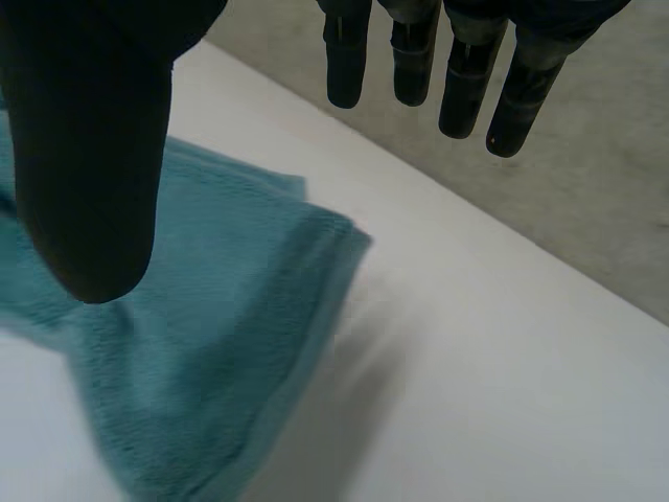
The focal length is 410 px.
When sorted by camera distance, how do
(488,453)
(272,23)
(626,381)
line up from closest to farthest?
(488,453) → (626,381) → (272,23)

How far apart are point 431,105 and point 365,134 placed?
120 mm

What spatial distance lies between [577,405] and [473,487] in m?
0.14

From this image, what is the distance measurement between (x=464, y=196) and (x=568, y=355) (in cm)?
31.5

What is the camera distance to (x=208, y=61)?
0.70 m

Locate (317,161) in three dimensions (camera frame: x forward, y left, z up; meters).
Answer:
(0.517, 0.017, 0.108)

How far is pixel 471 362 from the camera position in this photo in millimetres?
325

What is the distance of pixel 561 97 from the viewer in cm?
53.8

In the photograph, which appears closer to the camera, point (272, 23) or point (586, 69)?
point (586, 69)

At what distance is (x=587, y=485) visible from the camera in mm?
288

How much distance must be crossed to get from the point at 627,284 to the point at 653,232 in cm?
7.9

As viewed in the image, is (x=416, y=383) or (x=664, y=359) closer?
(x=416, y=383)

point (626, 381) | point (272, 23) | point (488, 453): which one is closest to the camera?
point (488, 453)

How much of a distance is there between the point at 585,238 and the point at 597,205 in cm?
4.9

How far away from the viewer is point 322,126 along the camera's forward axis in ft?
2.12

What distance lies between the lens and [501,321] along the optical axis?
0.38 meters

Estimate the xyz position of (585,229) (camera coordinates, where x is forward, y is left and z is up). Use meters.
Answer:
(0.569, -0.355, 0.025)

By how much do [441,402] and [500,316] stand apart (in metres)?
0.13

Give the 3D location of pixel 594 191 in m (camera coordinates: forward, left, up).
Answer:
(0.551, -0.355, 0.075)

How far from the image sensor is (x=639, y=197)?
0.53 meters

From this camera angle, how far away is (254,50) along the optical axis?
75.5 centimetres

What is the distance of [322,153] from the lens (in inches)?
21.64

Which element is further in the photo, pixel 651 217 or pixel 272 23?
pixel 272 23
